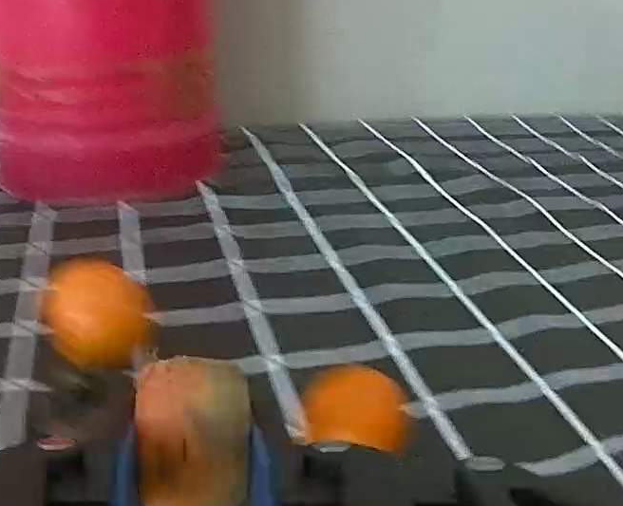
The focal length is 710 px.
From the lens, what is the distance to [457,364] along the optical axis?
10.13 inches

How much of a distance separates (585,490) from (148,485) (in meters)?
0.14

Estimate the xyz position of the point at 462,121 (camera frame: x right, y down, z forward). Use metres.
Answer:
(0.126, -0.106, 0.568)

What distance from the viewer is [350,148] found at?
486mm

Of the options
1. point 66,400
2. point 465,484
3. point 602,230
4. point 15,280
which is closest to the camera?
point 465,484

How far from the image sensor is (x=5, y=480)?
8.3 cm

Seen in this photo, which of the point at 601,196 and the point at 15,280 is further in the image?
the point at 601,196

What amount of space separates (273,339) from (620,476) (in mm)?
137

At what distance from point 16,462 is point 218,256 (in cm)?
24.2

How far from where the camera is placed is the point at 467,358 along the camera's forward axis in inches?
10.29

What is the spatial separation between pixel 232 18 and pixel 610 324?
1.159 ft

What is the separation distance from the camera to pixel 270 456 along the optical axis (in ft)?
0.35

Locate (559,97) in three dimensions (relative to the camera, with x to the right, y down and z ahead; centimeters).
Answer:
(23.3, -14.1, 61.6)

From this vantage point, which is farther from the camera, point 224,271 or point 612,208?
point 612,208

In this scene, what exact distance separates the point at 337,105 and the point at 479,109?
13.2cm

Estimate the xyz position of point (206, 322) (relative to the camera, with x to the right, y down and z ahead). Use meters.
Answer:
(-0.041, 0.027, 0.276)

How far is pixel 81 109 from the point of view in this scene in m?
0.36

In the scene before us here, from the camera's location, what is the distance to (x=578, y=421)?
227mm

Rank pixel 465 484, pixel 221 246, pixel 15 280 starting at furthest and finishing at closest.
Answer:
pixel 221 246 → pixel 15 280 → pixel 465 484

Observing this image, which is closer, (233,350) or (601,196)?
(233,350)

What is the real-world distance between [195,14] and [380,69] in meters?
0.21

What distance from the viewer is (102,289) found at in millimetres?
227

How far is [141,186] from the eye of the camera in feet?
1.27
